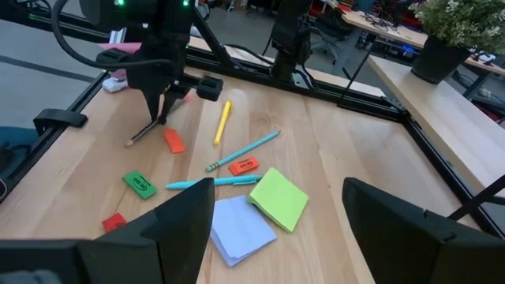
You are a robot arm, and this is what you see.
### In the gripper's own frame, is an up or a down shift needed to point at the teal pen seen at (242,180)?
For pointing at the teal pen seen at (242,180), the required vertical shift in gripper coordinates is down.

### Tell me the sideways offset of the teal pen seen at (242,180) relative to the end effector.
2.7 centimeters left to line up with the teal pen seen at (242,180).

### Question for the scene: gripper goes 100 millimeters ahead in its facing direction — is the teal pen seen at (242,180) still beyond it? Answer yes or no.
Yes.

